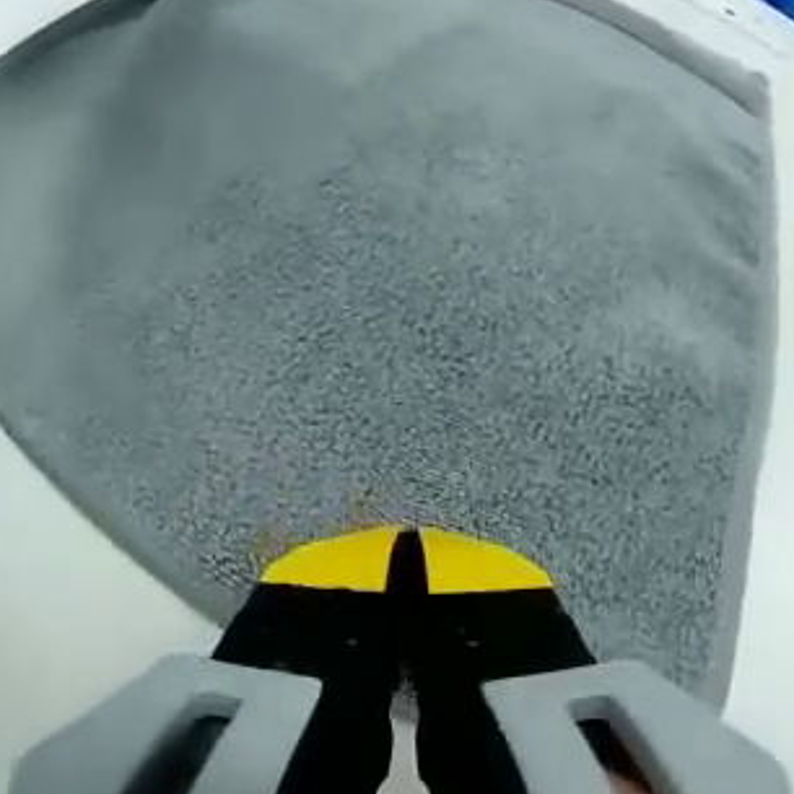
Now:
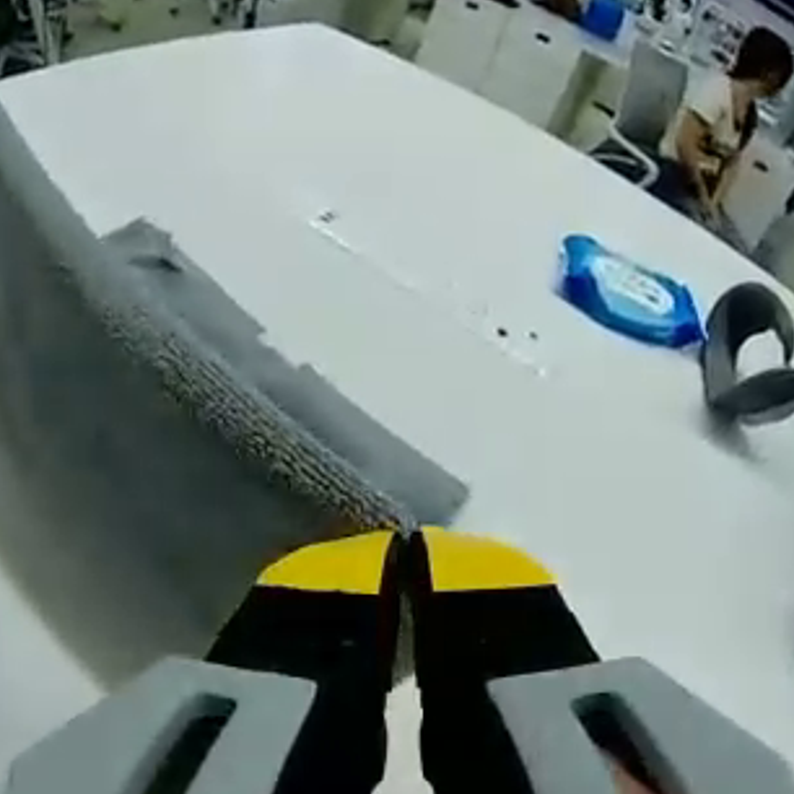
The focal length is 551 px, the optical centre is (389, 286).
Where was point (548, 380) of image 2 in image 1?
[784, 55]
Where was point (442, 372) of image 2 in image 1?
[691, 29]
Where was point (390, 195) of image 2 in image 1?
out of view
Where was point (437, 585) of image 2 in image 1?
on the gripper
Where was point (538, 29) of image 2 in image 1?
out of view
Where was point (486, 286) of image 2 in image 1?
out of view
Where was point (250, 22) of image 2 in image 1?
out of view
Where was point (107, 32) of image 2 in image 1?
out of view
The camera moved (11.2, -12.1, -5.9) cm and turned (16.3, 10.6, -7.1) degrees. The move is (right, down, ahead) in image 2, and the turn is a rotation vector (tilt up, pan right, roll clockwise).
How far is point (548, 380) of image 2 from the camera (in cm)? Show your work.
Match in image 1: (784, 55)
Lens distortion: too large to triangulate
Estimated depth ≈ 45.4 cm
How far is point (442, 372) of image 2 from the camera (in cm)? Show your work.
Match in image 1: (691, 29)
Lens distortion: too large to triangulate
Estimated depth ≈ 42.2 cm
